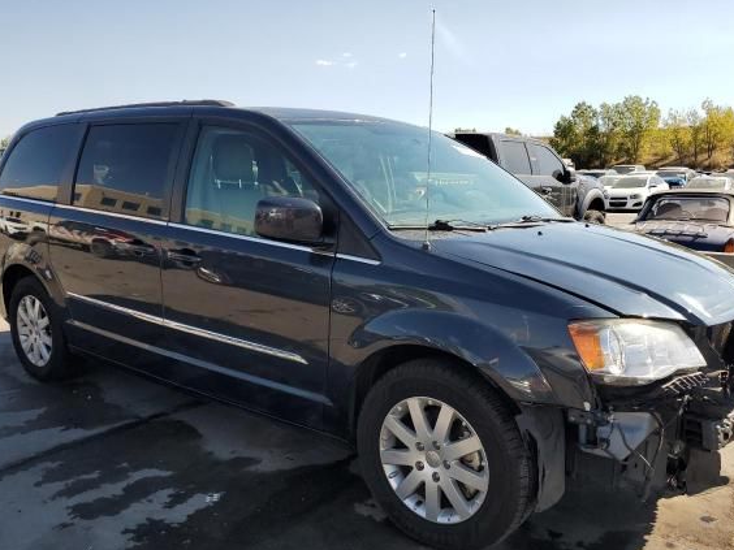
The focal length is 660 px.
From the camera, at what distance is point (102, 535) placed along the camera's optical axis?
2927mm

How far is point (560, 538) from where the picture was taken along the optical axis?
9.58 ft

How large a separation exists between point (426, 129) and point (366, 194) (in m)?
1.42

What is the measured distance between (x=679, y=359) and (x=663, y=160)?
76678mm

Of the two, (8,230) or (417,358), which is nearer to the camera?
(417,358)

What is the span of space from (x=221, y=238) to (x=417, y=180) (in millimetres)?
1064

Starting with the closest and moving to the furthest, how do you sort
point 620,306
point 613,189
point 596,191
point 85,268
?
point 620,306, point 85,268, point 596,191, point 613,189

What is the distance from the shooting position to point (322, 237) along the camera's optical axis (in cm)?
303

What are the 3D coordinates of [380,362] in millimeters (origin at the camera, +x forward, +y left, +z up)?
(2944, -61, -387)

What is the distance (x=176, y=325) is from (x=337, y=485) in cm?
124

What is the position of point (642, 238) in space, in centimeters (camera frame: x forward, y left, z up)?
(358, -149, 20)

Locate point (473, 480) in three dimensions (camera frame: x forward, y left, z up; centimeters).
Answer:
(265, -43, -83)

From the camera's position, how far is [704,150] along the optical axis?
227 feet

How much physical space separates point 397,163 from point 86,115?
2.34 m

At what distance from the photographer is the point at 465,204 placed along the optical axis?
140 inches

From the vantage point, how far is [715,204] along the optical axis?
27.5 ft

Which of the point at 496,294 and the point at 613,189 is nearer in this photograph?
the point at 496,294

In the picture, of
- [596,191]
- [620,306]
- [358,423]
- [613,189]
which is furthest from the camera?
[613,189]

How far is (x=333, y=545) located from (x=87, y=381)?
2.93 meters

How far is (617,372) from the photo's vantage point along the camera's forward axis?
7.79 ft

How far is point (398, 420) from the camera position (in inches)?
112

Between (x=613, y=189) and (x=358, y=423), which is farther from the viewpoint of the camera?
(x=613, y=189)

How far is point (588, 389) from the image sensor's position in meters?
2.37
